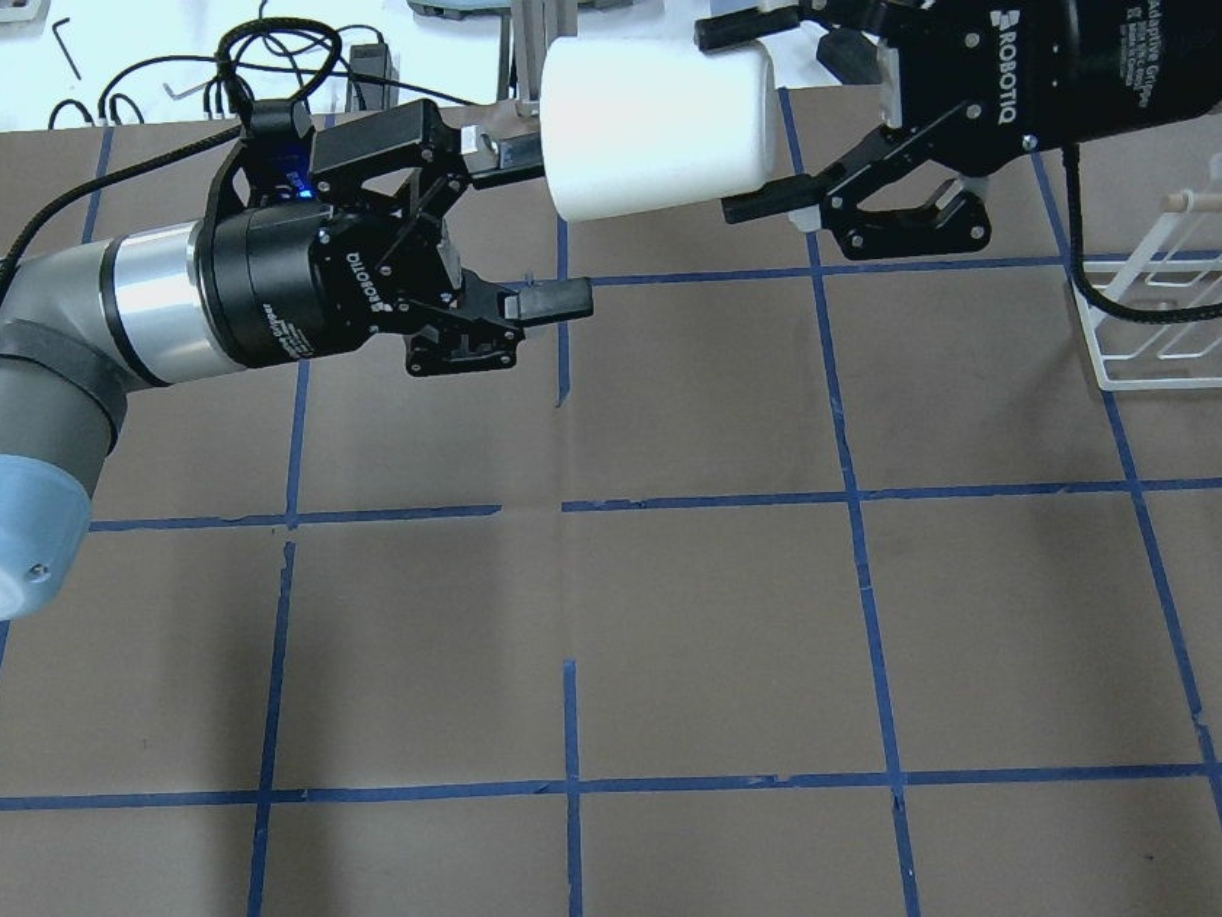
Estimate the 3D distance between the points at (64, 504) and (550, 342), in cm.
57.6
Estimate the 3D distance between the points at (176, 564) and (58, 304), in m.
0.436
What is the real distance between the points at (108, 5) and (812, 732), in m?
1.235
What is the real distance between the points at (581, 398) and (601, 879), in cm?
41.9
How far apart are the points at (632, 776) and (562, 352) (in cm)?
39.3
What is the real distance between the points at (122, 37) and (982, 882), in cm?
132.8
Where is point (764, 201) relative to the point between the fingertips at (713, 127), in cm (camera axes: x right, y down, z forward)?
2.1, 2.8, 0.4
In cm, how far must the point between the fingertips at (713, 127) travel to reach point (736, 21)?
4.0
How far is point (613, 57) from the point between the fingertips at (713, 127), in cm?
4.8
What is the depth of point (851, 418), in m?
0.904
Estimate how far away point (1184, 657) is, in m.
0.801
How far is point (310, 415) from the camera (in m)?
0.939
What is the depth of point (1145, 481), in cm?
86.6
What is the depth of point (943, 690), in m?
0.800
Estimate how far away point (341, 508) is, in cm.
90.0
